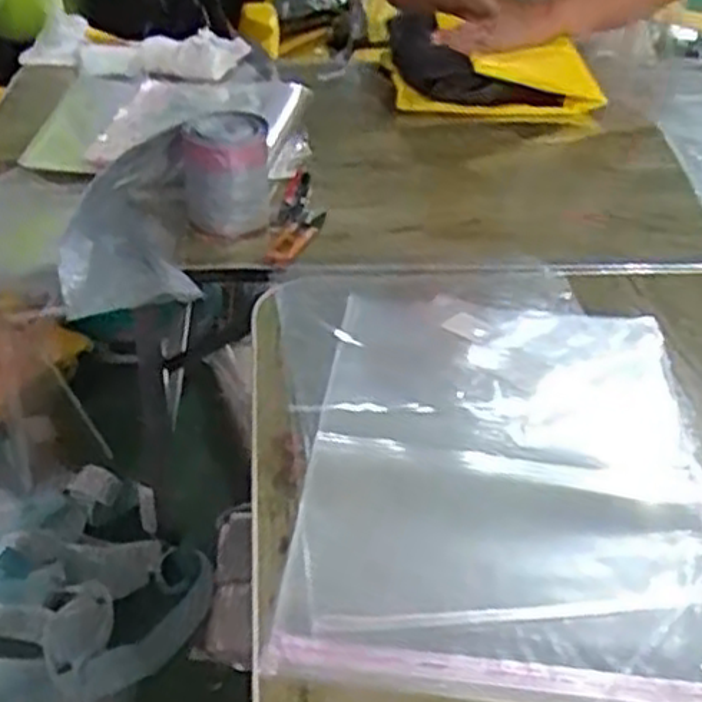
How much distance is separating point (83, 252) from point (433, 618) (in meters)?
0.47

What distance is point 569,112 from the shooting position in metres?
1.15

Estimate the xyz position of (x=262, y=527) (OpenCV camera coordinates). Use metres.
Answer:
(-0.056, 0.112, 0.587)

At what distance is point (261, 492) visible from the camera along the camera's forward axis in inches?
24.23

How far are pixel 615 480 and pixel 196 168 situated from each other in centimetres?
47.2

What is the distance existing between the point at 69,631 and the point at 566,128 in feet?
2.75

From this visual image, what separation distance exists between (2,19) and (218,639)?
0.85 m

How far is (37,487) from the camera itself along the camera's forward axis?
1.23 metres

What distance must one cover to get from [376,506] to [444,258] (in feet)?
1.08

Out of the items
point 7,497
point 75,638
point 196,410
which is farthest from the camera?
point 196,410

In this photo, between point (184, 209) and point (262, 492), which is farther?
point (184, 209)

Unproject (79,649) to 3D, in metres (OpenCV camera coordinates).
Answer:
(-0.300, 0.330, 1.018)

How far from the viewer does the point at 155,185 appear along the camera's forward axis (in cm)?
90.7

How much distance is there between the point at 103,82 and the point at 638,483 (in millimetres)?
890

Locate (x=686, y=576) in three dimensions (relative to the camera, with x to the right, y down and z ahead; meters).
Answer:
(0.206, 0.138, 0.566)

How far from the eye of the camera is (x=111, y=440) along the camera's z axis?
1.29 metres

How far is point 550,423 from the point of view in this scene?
686 mm

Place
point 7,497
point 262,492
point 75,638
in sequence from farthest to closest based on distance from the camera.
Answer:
point 7,497 > point 75,638 > point 262,492

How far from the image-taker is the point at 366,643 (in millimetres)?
516

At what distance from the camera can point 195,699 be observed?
100.0 centimetres

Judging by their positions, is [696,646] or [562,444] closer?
[696,646]

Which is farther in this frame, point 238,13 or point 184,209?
point 238,13

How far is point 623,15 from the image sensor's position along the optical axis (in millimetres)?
1305
